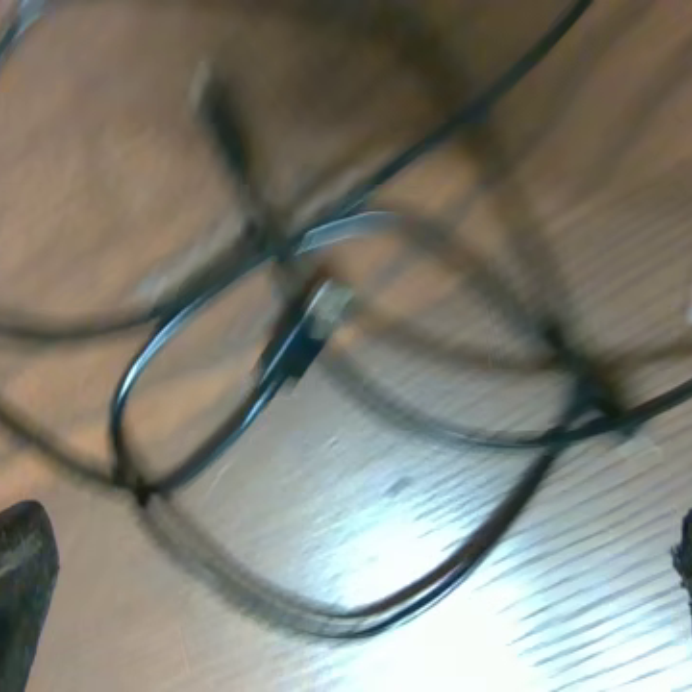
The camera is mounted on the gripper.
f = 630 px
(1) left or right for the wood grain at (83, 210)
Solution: left
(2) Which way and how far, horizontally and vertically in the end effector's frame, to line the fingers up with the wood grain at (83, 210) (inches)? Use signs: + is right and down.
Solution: [-3.7, -1.0]
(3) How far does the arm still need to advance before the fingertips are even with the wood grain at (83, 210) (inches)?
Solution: 5.3
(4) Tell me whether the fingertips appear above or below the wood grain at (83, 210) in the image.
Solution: below
